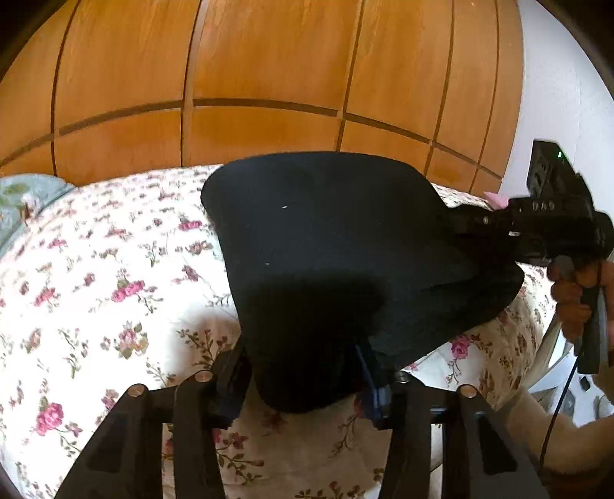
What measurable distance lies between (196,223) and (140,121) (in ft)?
1.238

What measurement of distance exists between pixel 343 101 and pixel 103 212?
58.3cm

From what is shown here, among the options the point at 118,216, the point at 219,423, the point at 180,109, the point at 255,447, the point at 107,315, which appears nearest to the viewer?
the point at 219,423

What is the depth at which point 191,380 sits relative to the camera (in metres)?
0.071

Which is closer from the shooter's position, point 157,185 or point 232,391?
point 232,391

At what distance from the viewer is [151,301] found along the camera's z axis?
0.148 metres

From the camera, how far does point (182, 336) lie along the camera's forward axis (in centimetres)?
13.1

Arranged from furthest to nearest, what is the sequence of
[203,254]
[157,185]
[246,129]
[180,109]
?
[246,129]
[180,109]
[157,185]
[203,254]

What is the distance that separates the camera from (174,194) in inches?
12.29

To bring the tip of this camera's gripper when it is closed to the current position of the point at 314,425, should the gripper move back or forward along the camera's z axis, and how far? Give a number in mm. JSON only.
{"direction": "back", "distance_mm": 32}

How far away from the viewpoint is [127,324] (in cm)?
12.6

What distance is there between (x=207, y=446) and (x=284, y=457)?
57mm

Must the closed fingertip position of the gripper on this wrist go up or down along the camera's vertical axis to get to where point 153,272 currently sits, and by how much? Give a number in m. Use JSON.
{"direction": "up", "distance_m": 0.030}

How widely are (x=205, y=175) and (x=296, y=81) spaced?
318 millimetres

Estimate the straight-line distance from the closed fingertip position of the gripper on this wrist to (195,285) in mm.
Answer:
94

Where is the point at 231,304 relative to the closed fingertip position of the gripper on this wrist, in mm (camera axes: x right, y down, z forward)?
(-50, -8, 30)

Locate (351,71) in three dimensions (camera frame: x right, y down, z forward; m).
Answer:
(0.127, -0.501, 0.443)

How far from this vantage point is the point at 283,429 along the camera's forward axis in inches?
3.73

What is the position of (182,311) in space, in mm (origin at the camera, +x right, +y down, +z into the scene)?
(-83, 31, 147)

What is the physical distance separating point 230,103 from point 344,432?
1.913 ft

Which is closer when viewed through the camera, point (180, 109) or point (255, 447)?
point (255, 447)

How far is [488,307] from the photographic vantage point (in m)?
0.170

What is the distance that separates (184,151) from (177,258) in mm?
397

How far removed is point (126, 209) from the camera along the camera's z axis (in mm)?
259

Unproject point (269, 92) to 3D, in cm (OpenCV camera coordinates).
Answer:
(-7.7, -40.1, 43.1)

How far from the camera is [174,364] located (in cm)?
11.3

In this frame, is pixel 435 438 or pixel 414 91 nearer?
pixel 435 438
